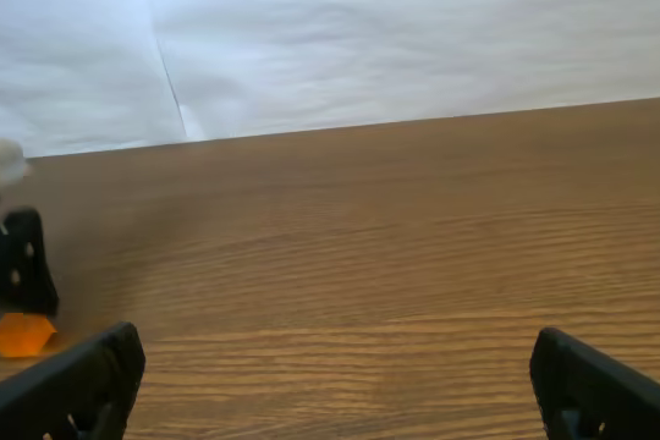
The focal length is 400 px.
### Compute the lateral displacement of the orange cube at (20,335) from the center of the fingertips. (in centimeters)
Left by 24.2 centimeters.

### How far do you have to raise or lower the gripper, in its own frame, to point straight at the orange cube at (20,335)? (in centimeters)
Down by 14.4 centimeters.

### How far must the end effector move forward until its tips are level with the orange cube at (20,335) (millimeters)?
148 millimeters.

